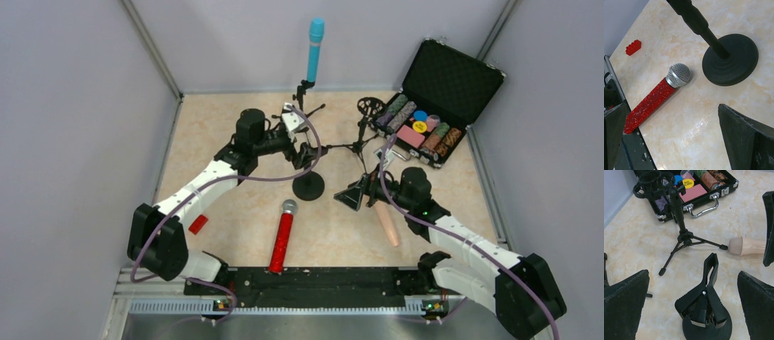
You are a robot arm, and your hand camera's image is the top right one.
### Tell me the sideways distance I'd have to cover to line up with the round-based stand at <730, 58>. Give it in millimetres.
Estimate: 106 millimetres to the right.

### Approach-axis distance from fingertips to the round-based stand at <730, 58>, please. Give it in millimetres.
About 144 millimetres.

